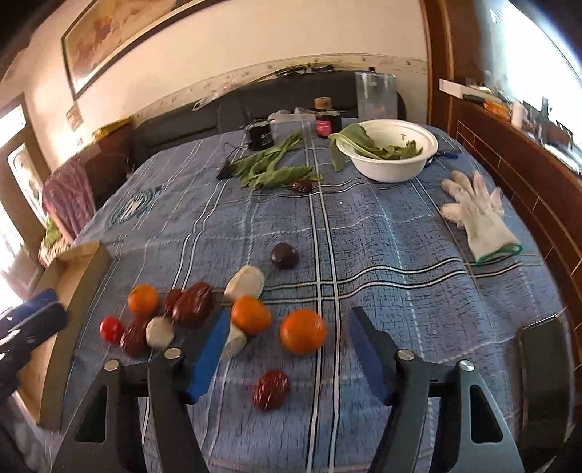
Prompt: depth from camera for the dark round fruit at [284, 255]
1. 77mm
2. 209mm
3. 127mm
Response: 2

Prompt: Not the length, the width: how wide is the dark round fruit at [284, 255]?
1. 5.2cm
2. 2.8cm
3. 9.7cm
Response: 2

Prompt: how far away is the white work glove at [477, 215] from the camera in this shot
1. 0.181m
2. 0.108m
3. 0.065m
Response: 1

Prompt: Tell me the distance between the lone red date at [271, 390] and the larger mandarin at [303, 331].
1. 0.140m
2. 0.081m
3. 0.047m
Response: 3

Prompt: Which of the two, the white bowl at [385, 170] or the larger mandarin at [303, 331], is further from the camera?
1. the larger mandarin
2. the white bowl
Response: 2

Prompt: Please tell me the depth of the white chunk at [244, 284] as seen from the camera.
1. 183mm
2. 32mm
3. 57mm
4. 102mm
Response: 1

